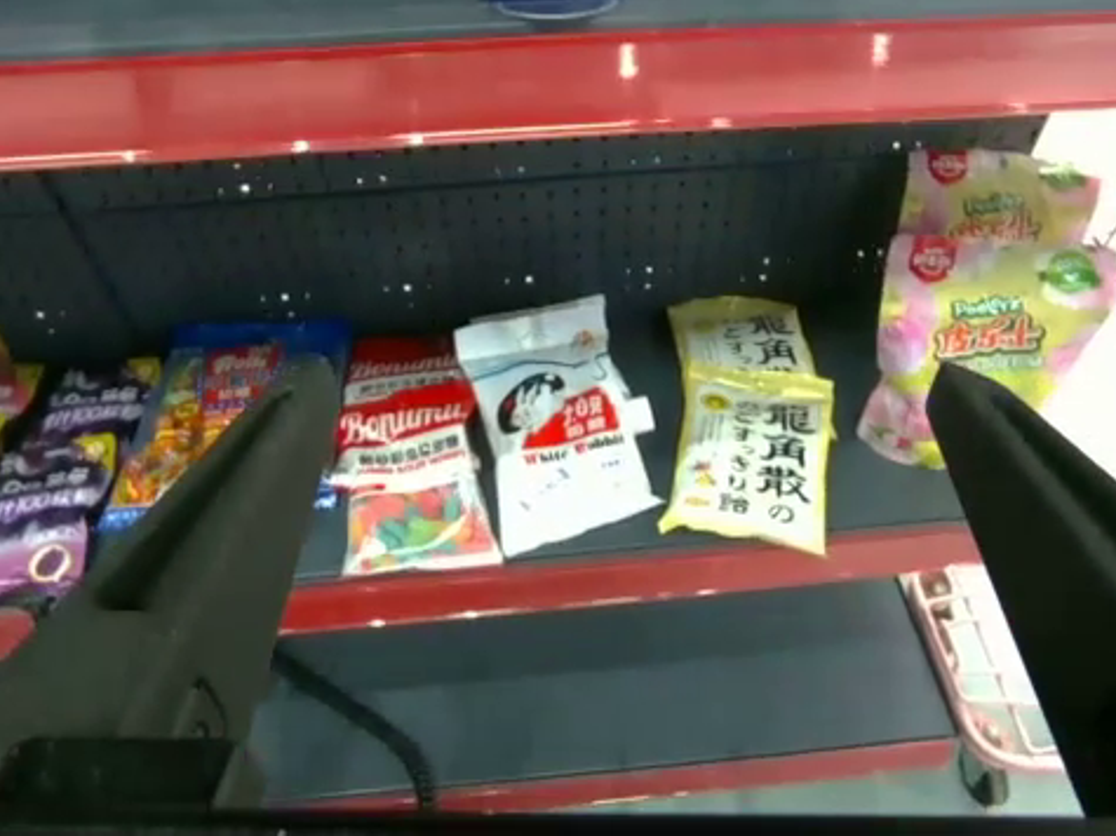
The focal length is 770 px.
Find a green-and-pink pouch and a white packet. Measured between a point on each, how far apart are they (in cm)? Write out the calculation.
Green-and-pink pouch: pixel (983, 285), depth: about 59.4 cm
White packet: pixel (550, 426), depth: about 66.5 cm
Gap across the image: about 35.3 cm
Depth gap = 66.5 - 59.4 = 7.1 cm
Total distance = sqrt(gap across the image^2 + depth gap^2) = sqrt(35.3^2 + 7.1^2) = 36.0 cm
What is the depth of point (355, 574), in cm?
61.5
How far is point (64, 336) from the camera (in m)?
0.77
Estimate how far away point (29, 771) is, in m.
0.06
